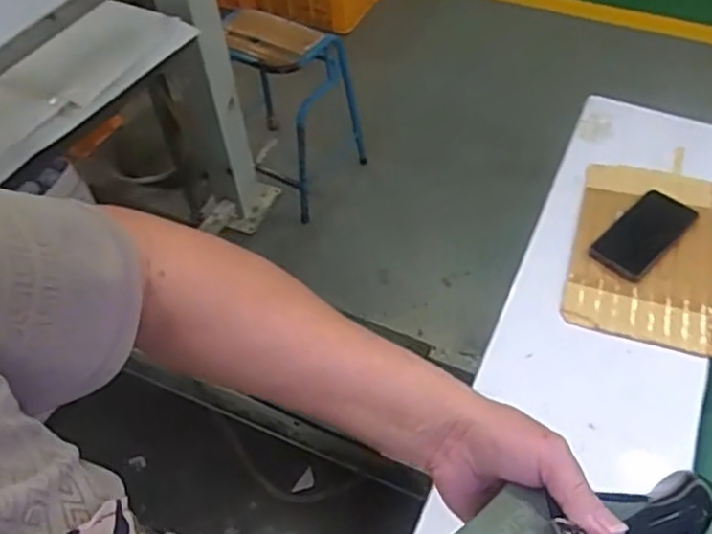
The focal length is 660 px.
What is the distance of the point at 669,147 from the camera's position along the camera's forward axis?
1035mm

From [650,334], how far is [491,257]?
1156 millimetres

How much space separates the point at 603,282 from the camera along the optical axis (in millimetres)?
873

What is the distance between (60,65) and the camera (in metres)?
1.411

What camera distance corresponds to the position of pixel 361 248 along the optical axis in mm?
2107

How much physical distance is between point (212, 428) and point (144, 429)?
0.153m

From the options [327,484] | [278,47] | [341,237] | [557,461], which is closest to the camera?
[557,461]

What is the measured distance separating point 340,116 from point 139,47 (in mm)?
817

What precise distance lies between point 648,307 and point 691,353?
0.077 m

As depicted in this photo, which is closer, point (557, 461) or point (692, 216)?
point (557, 461)

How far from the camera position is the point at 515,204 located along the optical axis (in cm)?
201.9

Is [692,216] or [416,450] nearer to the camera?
[416,450]

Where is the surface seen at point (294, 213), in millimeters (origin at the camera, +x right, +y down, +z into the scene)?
(-213, -184, 2292)

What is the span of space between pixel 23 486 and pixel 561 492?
290 mm

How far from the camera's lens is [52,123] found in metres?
1.290

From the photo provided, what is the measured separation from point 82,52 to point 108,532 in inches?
54.48

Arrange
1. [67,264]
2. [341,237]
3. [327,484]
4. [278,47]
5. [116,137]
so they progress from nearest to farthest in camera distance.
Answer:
[67,264]
[327,484]
[278,47]
[341,237]
[116,137]

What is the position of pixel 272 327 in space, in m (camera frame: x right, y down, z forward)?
(-0.051, 0.037, 0.408)

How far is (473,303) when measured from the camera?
1.929 meters

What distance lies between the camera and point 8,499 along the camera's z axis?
22.4cm

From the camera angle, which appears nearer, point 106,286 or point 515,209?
point 106,286

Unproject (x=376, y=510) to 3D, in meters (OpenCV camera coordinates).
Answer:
(0.046, 0.544, 1.474)

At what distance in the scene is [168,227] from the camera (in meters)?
0.422
